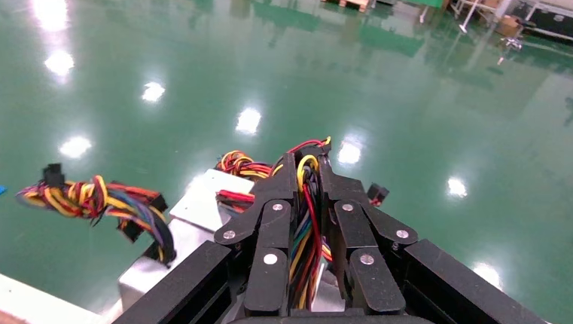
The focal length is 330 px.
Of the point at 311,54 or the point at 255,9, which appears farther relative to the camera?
the point at 255,9

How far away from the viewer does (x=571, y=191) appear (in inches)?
99.97

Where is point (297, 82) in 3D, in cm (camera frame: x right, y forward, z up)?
(10.1, 297.3, 71.8)

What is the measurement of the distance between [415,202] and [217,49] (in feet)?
7.337

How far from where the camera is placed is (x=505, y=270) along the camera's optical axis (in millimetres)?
1739

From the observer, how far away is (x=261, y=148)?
2097mm

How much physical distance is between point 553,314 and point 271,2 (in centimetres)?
474.7

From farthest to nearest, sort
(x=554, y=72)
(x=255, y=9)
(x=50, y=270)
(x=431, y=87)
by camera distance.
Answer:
1. (x=554, y=72)
2. (x=255, y=9)
3. (x=431, y=87)
4. (x=50, y=270)

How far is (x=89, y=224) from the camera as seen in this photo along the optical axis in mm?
1393

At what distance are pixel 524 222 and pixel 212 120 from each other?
2133mm

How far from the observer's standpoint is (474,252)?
178.7 cm

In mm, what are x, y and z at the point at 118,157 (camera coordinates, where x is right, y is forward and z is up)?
(-896, 1740, 26)

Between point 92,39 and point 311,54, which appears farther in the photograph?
point 311,54

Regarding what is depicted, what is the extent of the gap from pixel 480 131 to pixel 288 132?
6.182ft

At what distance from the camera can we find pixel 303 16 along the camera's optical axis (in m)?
4.656

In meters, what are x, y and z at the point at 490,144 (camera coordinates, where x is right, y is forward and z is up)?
(1.772, 2.844, 0.154)

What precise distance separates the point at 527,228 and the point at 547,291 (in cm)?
47.3

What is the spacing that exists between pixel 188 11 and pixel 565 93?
496.0cm

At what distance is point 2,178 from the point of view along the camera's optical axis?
1463 millimetres

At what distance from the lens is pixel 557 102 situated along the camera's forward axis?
410.0cm

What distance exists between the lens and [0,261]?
119.0 centimetres

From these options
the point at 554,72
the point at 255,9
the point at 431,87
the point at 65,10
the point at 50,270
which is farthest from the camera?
the point at 554,72
